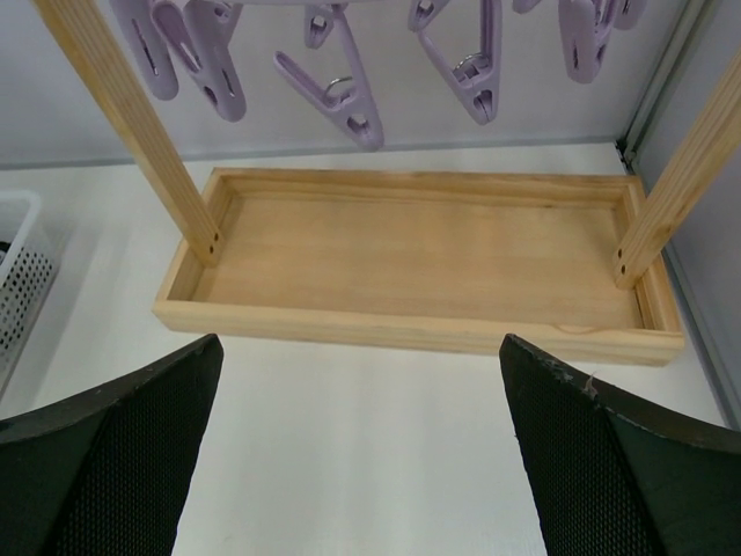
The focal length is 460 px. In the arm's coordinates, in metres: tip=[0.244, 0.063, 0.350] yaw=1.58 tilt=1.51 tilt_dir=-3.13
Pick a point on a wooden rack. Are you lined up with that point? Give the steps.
Wooden rack: at (423, 261)
Where the gripper would land if it went straight down: (398, 518)
Gap right in the image ≈ 0.043 m
Gap up in the image ≈ 0.293 m
Image right, in the arm's axes = (cos(yaw), sin(yaw)) = (cos(1.58), sin(1.58)) = (-0.009, 1.000)
Image up, in the arm's axes = (-sin(yaw), cos(yaw)) = (-1.000, -0.009)
Move = gap right * image right + gap up * image up = 0.043 * (-0.009, 1.000) + 0.293 * (-1.000, -0.009) = (-0.293, 0.040) m
New position = tip + move = (0.244, 0.063) + (-0.293, 0.040) = (-0.049, 0.103) m
Length of the move = sqrt((-0.293)^2 + 0.040^2) = 0.296 m
Lined up (within 0.02 m)? 0.296 >= 0.02, so no
